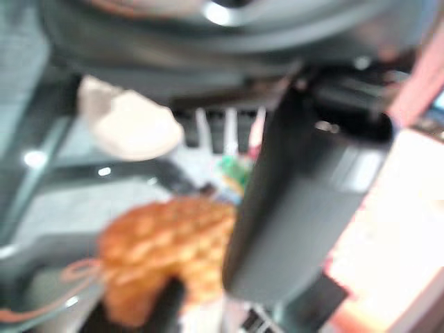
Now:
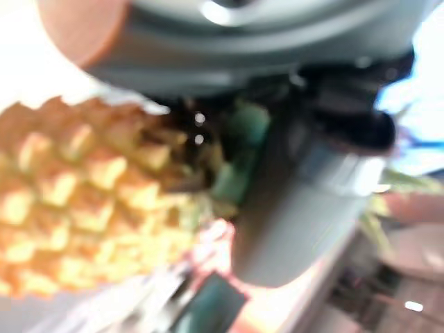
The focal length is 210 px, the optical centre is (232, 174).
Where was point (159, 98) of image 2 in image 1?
on the gripper
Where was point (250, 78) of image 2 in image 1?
on the gripper
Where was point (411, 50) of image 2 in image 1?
on the gripper
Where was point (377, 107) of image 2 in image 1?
on the gripper
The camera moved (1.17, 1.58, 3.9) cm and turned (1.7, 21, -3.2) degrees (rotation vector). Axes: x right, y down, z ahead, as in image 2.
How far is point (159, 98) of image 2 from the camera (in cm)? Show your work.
Match in image 1: it moves with the camera, so can't triangulate
Depth ≈ 8.9 cm
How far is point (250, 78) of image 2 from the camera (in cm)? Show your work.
Match in image 1: it moves with the camera, so can't triangulate
Depth ≈ 6.2 cm
